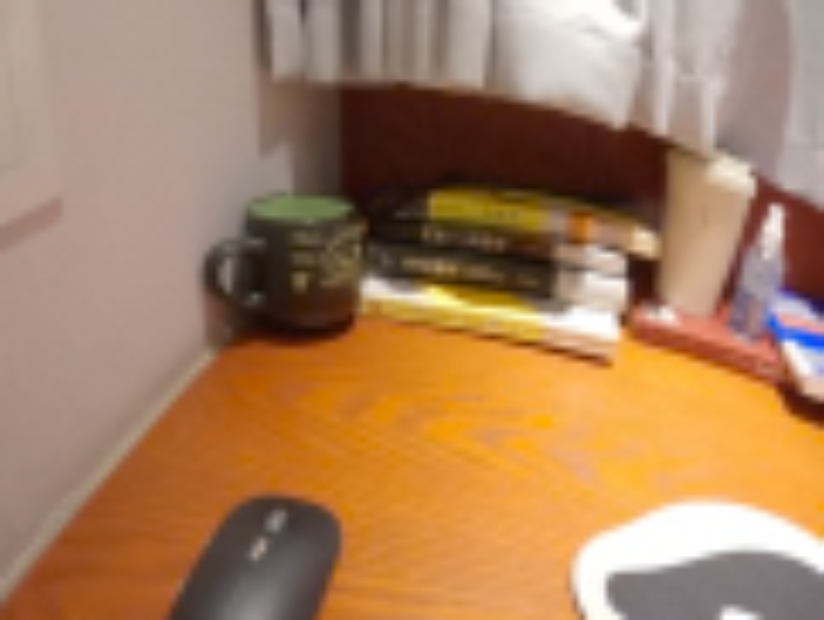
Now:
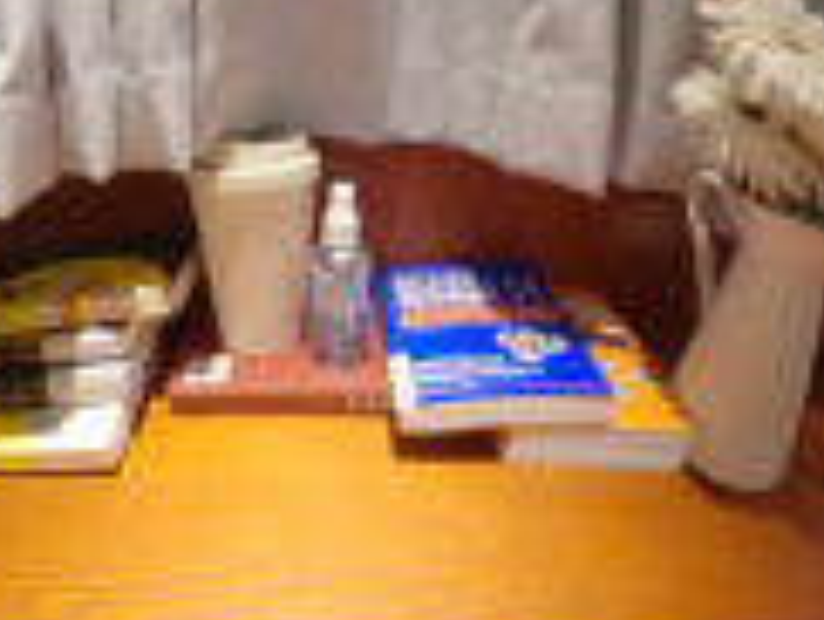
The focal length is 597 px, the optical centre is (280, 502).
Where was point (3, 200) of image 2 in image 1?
[619, 117]
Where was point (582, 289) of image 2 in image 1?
out of view
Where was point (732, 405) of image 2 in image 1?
out of view
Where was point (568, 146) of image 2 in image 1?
out of view
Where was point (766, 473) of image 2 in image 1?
out of view
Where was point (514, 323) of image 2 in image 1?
out of view
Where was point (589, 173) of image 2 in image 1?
out of view
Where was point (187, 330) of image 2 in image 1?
hidden
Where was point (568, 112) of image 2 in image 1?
out of view
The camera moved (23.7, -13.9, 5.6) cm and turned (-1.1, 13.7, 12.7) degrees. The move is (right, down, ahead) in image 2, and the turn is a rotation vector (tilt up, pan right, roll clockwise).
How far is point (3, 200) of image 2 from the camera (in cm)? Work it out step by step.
Match in image 1: (619, 117)
Lens distortion: too large to triangulate
Depth ≈ 25.8 cm
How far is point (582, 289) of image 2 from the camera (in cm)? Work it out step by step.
Match in image 1: out of view, so can't triangulate
Depth ≈ 49.3 cm
